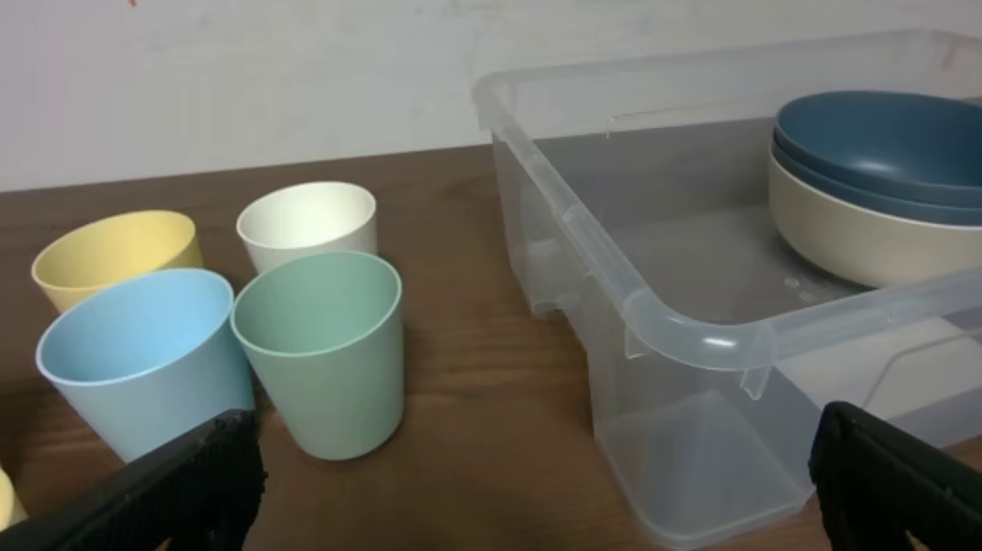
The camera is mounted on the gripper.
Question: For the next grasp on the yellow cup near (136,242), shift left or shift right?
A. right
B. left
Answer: B

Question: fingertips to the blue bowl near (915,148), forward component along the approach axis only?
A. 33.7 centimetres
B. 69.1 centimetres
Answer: A

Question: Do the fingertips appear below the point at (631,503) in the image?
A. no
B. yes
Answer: A

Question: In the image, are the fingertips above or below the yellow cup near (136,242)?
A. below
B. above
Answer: A

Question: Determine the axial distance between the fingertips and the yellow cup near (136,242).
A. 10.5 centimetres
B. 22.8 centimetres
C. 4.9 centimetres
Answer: B

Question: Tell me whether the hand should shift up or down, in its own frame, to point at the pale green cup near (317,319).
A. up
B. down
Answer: B

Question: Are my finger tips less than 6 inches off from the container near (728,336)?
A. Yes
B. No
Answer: A

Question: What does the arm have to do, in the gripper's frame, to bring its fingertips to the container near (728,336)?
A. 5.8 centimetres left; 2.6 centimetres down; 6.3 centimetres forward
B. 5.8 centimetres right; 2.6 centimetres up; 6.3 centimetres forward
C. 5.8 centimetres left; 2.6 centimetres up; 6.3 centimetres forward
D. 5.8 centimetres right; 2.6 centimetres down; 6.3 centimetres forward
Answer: D

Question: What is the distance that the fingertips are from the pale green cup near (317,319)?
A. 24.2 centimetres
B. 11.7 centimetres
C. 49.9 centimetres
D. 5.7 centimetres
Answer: A

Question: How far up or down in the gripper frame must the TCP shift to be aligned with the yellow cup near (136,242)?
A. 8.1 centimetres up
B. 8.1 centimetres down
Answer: B

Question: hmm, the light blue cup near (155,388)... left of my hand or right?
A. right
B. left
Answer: B

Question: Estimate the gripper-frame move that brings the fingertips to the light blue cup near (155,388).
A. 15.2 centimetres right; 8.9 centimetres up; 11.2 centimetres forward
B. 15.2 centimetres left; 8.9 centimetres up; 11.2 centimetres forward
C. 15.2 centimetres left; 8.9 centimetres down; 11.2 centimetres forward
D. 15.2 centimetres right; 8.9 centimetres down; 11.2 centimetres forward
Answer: C

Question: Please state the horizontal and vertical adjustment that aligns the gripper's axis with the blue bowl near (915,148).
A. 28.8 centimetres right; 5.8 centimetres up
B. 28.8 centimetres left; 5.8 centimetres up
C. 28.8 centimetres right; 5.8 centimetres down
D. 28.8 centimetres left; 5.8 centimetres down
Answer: C

